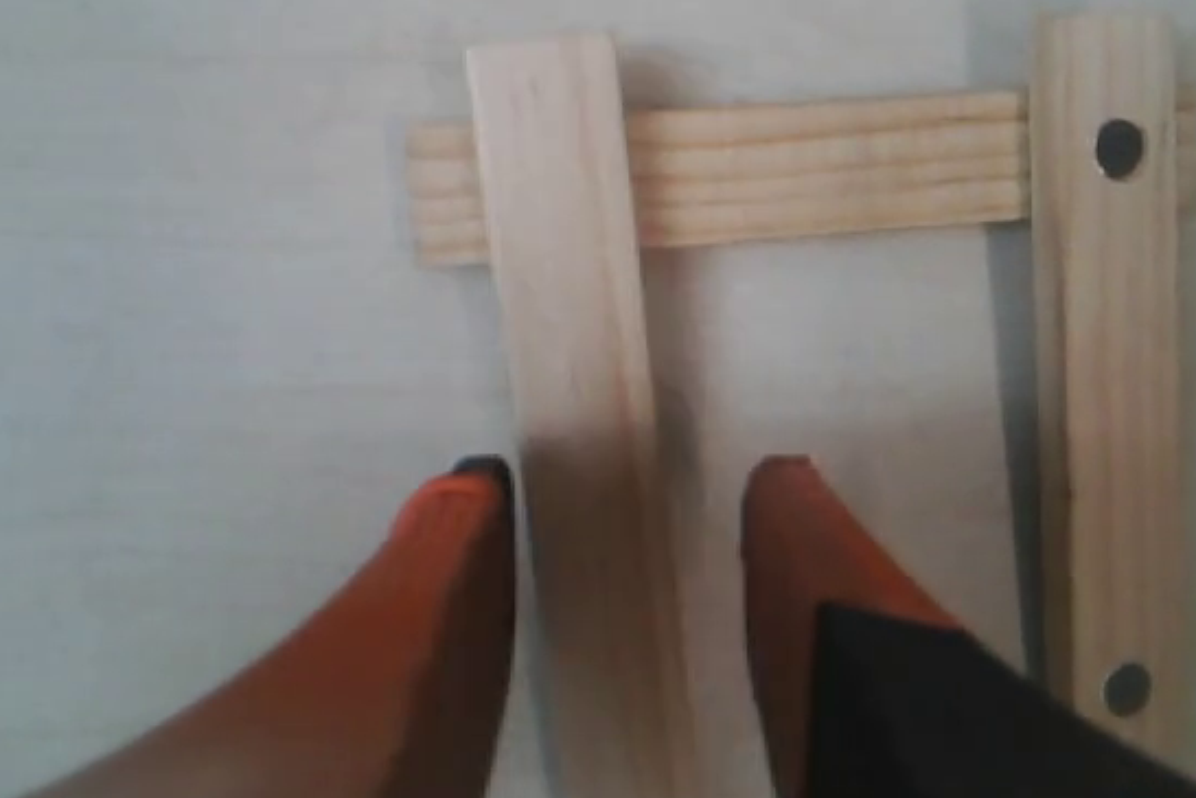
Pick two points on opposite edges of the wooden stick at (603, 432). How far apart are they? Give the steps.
True size: about 1.4 cm
Endpoints: (523, 442), (653, 426)
Size in the image = sqrt((653 - 523)^2 + (442 - 426)^2) = 131 px
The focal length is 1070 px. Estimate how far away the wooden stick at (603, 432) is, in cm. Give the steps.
Distance = focal length * true size / size in the image = 1070 * 1.4 / 131 = 11.4 cm
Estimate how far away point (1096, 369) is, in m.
0.13
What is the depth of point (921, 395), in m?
0.14
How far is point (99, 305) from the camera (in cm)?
12.3
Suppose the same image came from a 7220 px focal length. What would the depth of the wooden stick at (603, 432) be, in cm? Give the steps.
Distance = focal length * true size / size in the image = 7220 * 1.4 / 131 = 77.2 cm
